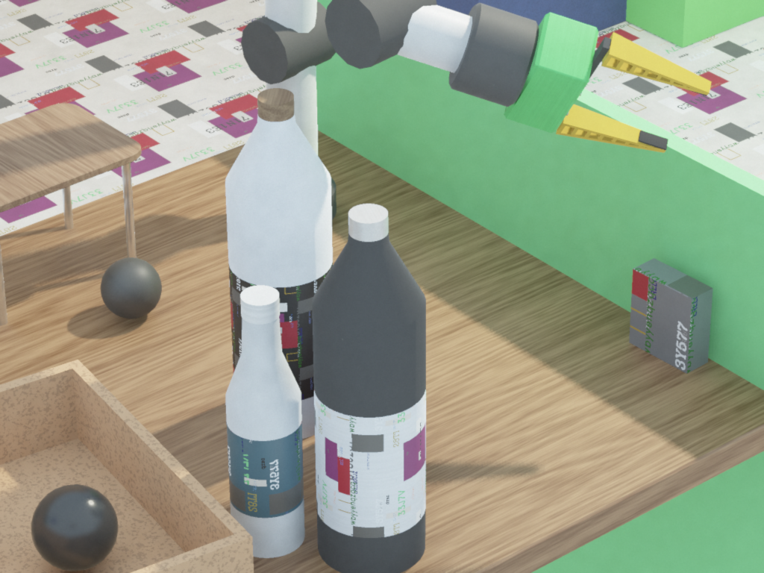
Am I right that the bottle seen at (x=370, y=404) is closer to the camera than the ball seen at (x=130, y=288), or not? Yes or no?
yes
Am I right that the box seen at (x=671, y=315) is closer to the camera than the point at (x=743, y=87), or not? Yes or no?
yes
Am I right that the point at (x=77, y=145) is closer to the camera than the point at (x=324, y=343), or not? Yes or no?
no
How far does the point at (x=488, y=507) lie from the point of view of this shot in feet? Tell me briefly.
Somewhere near 7.2 feet.
How far into the scene is the point at (x=40, y=452), counting from the camera in feet? Tell me briefly.
Maybe 7.4 feet.
Give me the range from the camera to the point at (x=127, y=435). Use feet. Tell me briefly.
That's 7.1 feet.
What distance is there between the bottle seen at (x=370, y=404) and the ball seen at (x=130, y=288) in feet? Tell me briefly.
Straight line: 1.5 feet.
